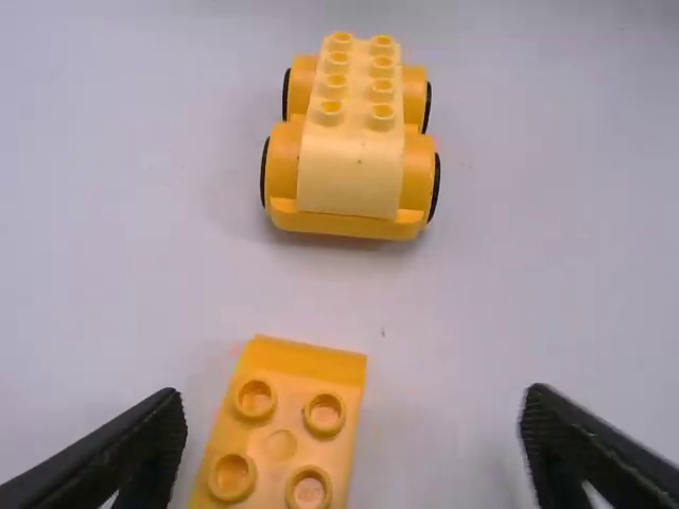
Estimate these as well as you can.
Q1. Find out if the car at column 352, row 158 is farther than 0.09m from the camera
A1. Yes.

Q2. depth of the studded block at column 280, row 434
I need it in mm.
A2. 92

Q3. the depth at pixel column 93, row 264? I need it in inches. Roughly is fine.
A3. 6

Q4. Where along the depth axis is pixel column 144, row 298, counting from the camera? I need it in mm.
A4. 134

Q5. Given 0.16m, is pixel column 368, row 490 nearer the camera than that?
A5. Yes.

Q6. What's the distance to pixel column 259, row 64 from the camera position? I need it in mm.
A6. 223

